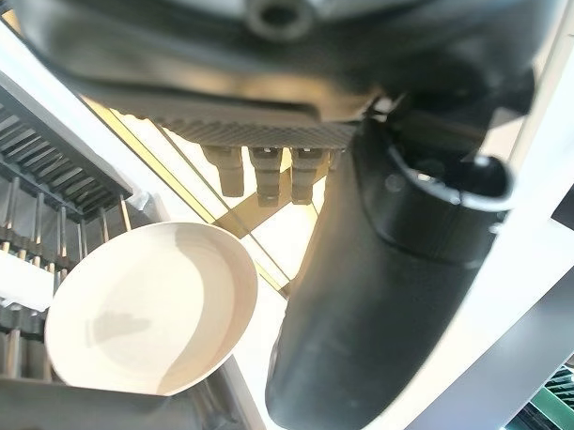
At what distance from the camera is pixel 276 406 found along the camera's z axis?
91 millimetres

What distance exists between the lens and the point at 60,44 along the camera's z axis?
0.158 feet

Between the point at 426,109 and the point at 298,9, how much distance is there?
0.093 feet

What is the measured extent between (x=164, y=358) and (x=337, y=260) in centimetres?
28.1

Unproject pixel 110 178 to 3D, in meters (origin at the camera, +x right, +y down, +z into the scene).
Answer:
(-0.268, -0.054, 0.454)

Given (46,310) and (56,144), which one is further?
(56,144)

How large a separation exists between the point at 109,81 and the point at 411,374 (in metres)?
0.09

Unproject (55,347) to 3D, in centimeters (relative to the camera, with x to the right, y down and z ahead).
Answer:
(-19.4, 11.2, 24.6)

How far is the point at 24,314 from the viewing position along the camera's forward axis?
0.26m

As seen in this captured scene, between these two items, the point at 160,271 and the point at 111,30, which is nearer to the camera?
the point at 111,30

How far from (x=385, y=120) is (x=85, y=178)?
1.631 ft

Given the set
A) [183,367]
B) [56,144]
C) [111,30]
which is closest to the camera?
[111,30]

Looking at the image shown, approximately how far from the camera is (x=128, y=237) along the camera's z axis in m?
0.33

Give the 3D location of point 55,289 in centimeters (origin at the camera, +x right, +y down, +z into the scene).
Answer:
(-23.6, 7.7, 30.3)

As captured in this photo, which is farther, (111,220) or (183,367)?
(111,220)

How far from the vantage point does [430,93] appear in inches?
1.99

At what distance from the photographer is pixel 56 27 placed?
4.6 centimetres

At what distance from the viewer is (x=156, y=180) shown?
20.70 inches

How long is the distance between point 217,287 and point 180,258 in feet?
0.20

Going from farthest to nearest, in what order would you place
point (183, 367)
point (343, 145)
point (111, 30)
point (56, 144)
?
point (56, 144) > point (183, 367) > point (343, 145) > point (111, 30)

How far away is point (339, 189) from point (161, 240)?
1.087ft

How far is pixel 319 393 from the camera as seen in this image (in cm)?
8.0

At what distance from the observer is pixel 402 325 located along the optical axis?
0.06m
